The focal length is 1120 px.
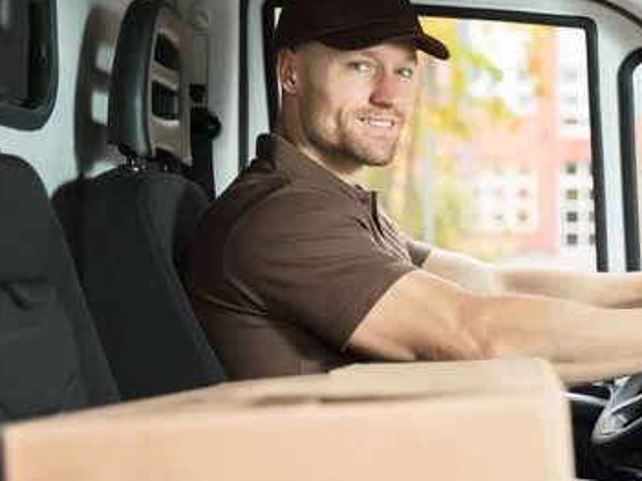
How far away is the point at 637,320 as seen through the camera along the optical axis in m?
1.56

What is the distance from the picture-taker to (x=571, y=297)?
2290mm

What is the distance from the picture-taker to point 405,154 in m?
5.59

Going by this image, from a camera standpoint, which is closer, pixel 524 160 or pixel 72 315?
pixel 72 315

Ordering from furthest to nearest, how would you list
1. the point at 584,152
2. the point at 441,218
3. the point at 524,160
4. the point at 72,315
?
the point at 524,160
the point at 441,218
the point at 584,152
the point at 72,315

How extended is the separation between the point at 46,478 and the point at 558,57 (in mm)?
2203

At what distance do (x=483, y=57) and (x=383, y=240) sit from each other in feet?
8.61

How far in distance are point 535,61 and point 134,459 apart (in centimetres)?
343

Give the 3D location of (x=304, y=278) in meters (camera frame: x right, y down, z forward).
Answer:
(-0.02, 0.06, 1.64)

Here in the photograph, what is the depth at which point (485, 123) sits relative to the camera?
560 centimetres

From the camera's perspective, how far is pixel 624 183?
2.51m

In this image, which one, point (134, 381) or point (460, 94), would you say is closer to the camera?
point (134, 381)

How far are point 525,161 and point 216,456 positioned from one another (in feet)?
29.2

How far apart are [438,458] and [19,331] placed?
29.6 inches

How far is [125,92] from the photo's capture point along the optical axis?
1.87 m

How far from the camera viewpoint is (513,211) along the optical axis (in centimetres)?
944

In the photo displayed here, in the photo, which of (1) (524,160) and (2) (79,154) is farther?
(1) (524,160)

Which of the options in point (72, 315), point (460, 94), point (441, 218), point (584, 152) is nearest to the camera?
point (72, 315)

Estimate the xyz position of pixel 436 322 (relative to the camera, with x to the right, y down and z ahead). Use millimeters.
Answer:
(162, 116, 1571)

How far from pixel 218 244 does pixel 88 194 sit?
0.70 feet

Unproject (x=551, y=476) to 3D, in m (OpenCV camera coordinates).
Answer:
(0.13, 0.14, 0.65)

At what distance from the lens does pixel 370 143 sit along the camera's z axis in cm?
203

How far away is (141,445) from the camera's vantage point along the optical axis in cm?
67
